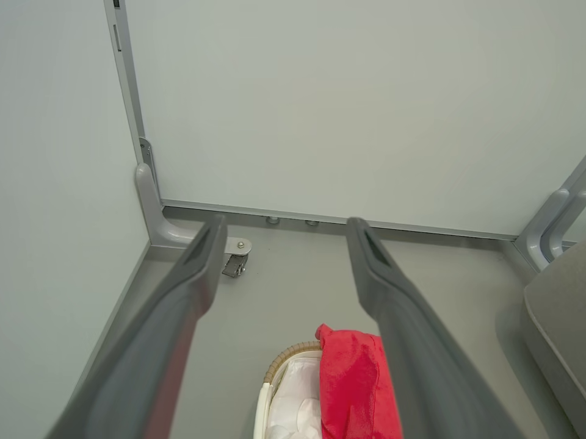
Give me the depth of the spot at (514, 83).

21.5 inches

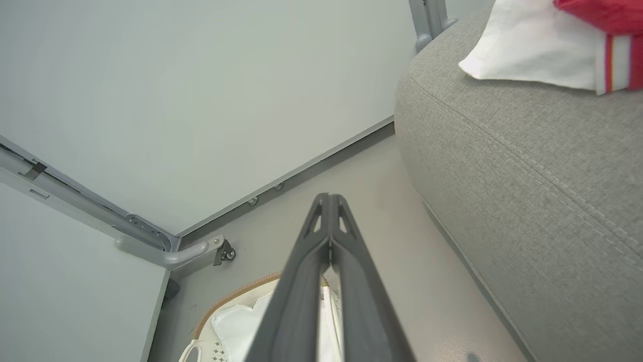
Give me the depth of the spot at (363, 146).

31.2 inches

